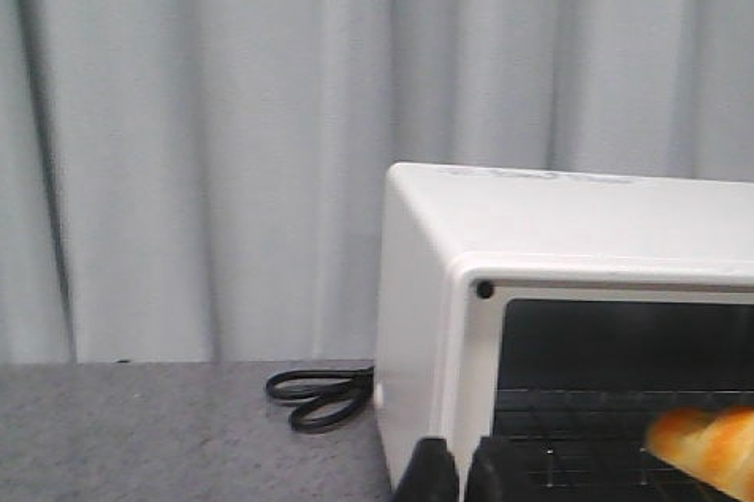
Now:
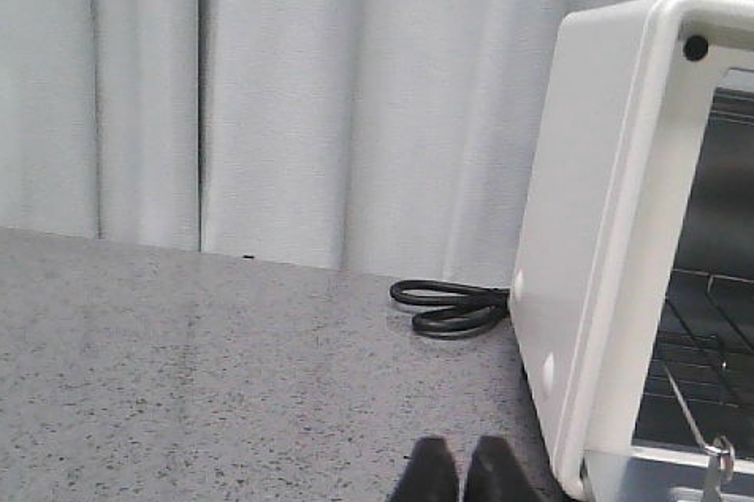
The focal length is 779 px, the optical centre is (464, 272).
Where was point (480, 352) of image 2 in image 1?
[353, 441]
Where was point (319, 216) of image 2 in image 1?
[187, 316]
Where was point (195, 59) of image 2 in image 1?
[43, 190]
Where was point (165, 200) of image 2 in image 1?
[30, 321]
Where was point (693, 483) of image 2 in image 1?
out of view
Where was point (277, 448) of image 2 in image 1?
out of view
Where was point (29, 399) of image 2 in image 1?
out of view
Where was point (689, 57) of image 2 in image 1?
[481, 297]
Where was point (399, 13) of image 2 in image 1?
[242, 125]
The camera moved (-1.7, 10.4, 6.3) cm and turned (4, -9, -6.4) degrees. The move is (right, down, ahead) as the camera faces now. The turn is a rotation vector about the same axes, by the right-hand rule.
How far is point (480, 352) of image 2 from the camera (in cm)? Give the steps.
Same point in image 1: (353, 441)
Lens distortion: small
Corrected for the turn = (353, 441) rotated by (-4, 9, 6.4) degrees = (454, 490)
Shift in y = 490 - 352 = 138 px
Pixels from centre = 490 - 272 = 218 px
Depth = (focal length * move down - pixels from centre * move ahead) / shift = (779 * 10.4 - 218 * 6.3) / 138 = (8101.6 - 1373.4) / 138 = 6728.2 / 138 = 48.8 cm
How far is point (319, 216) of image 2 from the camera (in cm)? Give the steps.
Same point in image 1: (187, 316)
Lens distortion: small
Corrected for the turn = (187, 316) rotated by (-4, 9, 6.4) degrees = (311, 344)
Shift in y = 344 - 216 = 128 px
Pixels from centre = 344 - 272 = 72 px
Depth = (focal length * move down - pixels from centre * move ahead) / shift = (779 * 10.4 - 72 * 6.3) / 128 = (8101.6 - 453.6) / 128 = 7648 / 128 = 59.8 cm
